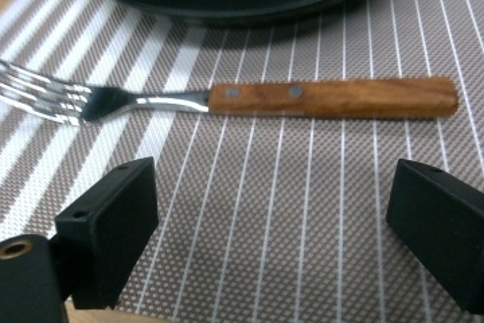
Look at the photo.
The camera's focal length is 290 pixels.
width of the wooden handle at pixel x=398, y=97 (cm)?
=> 1.5 centimeters
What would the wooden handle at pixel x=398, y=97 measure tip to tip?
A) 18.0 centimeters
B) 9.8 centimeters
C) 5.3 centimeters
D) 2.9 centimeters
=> B
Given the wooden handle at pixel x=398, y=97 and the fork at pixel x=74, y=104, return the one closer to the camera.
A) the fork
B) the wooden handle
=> B
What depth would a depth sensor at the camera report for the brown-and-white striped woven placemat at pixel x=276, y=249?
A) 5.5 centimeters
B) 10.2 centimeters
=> B
